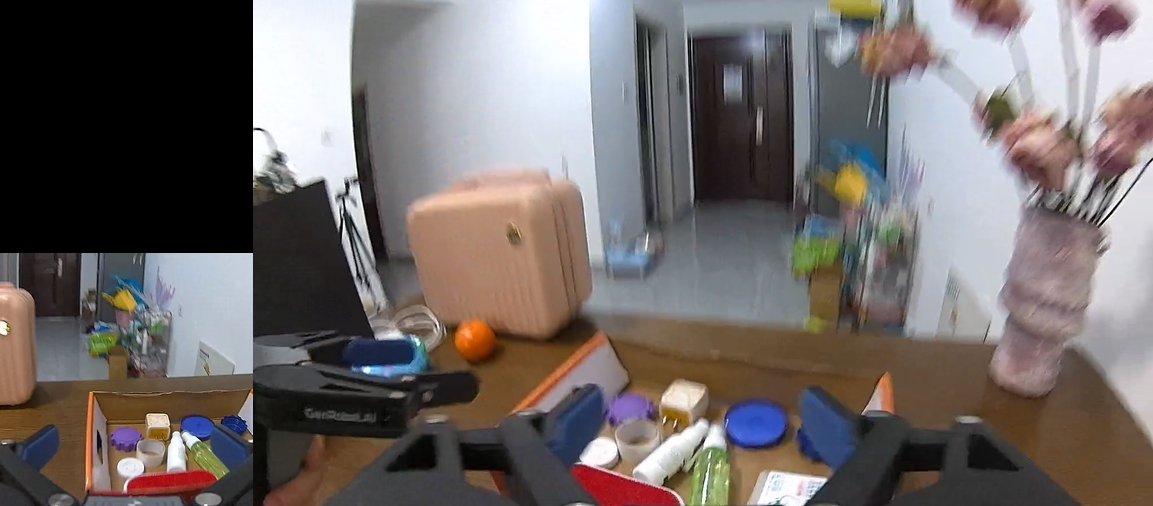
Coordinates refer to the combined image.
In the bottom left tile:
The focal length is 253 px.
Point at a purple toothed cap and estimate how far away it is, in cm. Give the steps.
Position in the image: (126, 438)
Edges: (109, 439), (141, 439)
Span in pixels = 141 − 109 = 32 px
Physical span ≈ 5.3 cm
Depth = focal length × physical span ÷ span in pixels = 253 × 5.3 ÷ 32 = 41.9 cm
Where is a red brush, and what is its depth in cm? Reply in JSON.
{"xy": [171, 481], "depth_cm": 28.2}
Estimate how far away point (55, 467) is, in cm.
35.2
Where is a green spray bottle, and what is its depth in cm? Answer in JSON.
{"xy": [204, 456], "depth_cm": 36.1}
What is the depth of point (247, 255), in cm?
109.6
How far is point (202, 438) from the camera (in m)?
0.427
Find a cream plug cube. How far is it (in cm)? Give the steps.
Position in the image: (157, 425)
Edges: (146, 427), (170, 427)
Span in pixels = 170 − 146 = 24 px
Physical span ≈ 4.2 cm
Depth = focal length × physical span ÷ span in pixels = 253 × 4.2 ÷ 24 = 44.3 cm
